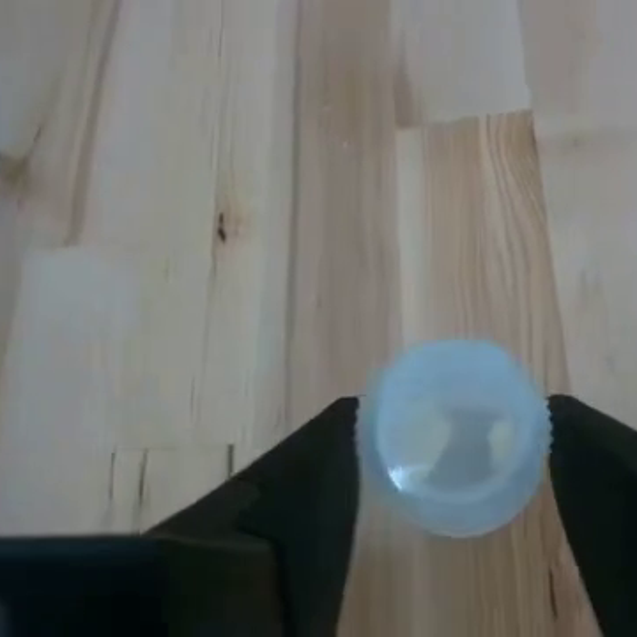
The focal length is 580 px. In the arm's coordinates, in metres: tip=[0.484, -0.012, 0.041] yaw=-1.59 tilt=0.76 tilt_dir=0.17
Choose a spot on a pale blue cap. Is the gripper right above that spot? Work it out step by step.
Pale blue cap: at (453, 437)
Where the gripper would land: (453, 426)
Gap right in the picture ~ 0.002 m
Gap up in the picture ~ -0.006 m
Picture right, in the arm's axes = (cos(yaw), sin(yaw)) = (cos(-1.59), sin(-1.59)) = (-0.019, -1.000)
Picture up, in the arm's axes = (-sin(yaw), cos(yaw)) = (1.000, -0.019)
Move = gap right * picture right + gap up * picture up = 0.002 * (-0.019, -1.000) + (-0.006) * (1.000, -0.019) = (-0.006, -0.002) m
Target = tip + move = (0.484, -0.012) + (-0.006, -0.002) = (0.478, -0.014) m
Distance to move = sqrt((-0.006)**2 + (-0.002)**2) = 0.006 m
Lined up (within 0.02 m)? 0.006 < 0.02, so yes
